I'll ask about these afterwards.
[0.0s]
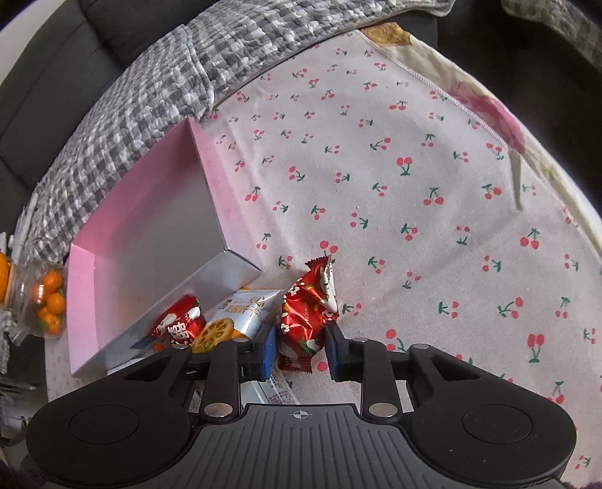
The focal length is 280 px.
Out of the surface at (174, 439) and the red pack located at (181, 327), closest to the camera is the surface at (174, 439).
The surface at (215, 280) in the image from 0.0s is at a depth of 186mm.
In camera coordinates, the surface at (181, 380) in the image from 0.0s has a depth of 72mm.
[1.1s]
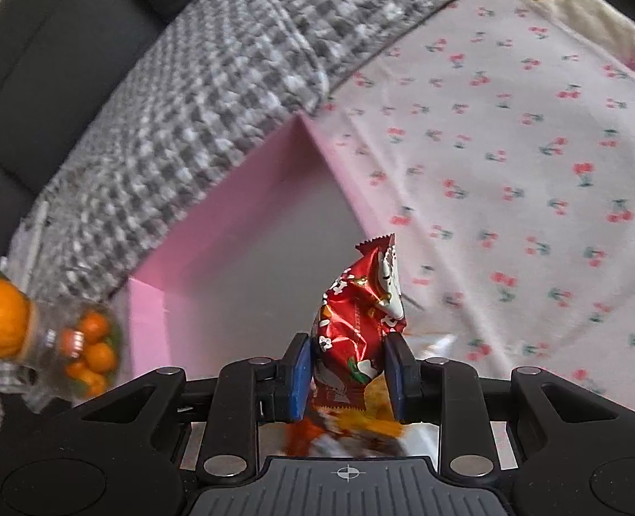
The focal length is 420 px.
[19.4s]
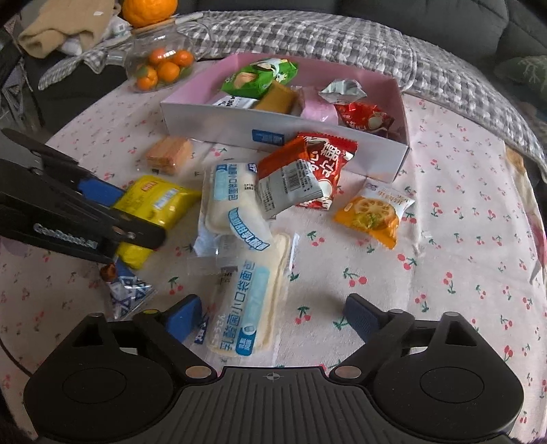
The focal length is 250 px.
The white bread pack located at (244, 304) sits 135mm from the camera.
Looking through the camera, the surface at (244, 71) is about 279mm away.
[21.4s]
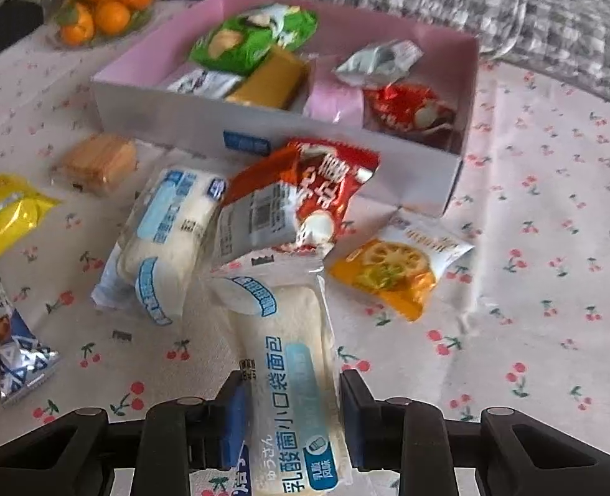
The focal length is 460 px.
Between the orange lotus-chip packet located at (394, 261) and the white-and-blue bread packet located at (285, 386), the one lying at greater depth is the orange lotus-chip packet.
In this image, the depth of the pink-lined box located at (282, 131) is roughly 261mm.
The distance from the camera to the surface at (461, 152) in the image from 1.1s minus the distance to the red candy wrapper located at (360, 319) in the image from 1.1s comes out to 150mm.
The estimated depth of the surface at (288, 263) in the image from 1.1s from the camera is 342mm.
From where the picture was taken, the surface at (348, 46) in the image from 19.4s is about 332mm away.
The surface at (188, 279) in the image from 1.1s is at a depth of 425mm.
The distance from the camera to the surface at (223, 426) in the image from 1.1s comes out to 71mm.
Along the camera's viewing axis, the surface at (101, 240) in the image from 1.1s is 485mm out.
